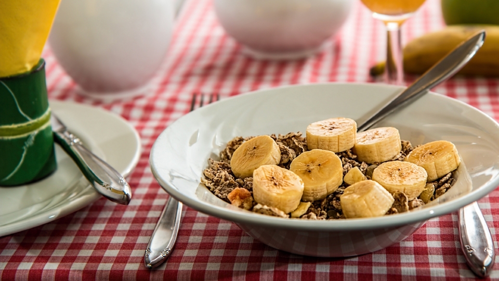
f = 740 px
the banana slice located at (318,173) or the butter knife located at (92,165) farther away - the butter knife
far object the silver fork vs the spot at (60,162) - the spot at (60,162)
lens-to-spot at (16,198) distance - 0.517 m
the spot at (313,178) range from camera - 0.440 m
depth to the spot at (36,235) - 0.486 m
